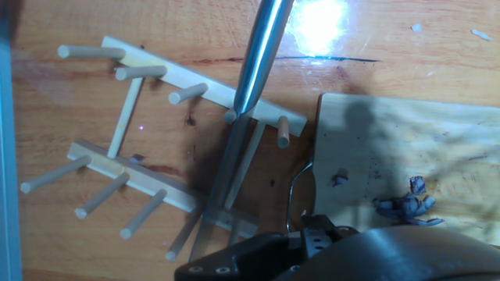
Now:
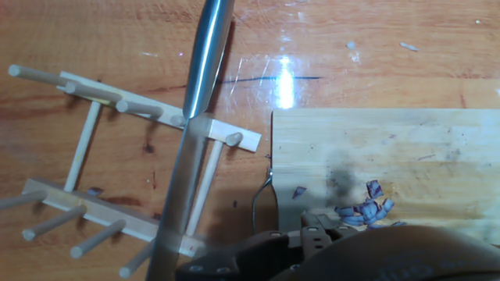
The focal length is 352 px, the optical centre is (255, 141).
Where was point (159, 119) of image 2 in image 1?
[203, 95]
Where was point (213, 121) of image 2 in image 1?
[258, 102]
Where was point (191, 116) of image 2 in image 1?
[243, 111]
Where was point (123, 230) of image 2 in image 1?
[164, 199]
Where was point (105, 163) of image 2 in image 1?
[146, 132]
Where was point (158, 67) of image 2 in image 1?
[203, 37]
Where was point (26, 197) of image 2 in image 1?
[73, 164]
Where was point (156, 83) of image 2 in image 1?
[201, 53]
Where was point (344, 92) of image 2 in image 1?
[400, 79]
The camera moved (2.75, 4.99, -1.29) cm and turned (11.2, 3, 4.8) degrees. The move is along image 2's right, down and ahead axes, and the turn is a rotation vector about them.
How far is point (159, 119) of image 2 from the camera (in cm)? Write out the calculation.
Same point in image 1: (203, 95)
Lens distortion: small
Without the rotation = (203, 95) rotated by (-11.2, -3, -4.8) degrees = (183, 169)
Shift in y = 169 - 119 = 50 px
Pixels from centre = 169 - 141 = 28 px
Depth = (focal length × move down - pixels from centre × move ahead) / shift = (352 × 4.99 - 28 × (-1.29)) / 50 = (1756.48 - (-36.12)) / 50 = 1792.6 / 50 = 35.9 cm
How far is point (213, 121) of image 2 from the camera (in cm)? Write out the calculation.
Same point in image 1: (258, 102)
Lens distortion: small
Without the rotation = (258, 102) rotated by (-11.2, -3, -4.8) degrees = (239, 172)
Shift in y = 172 - 121 = 51 px
Pixels from centre = 172 - 141 = 31 px
Depth = (focal length × move down - pixels from centre × move ahead) / shift = (352 × 4.99 - 31 × (-1.29)) / 51 = (1756.48 - (-39.99)) / 51 = 1796.47 / 51 = 35.2 cm
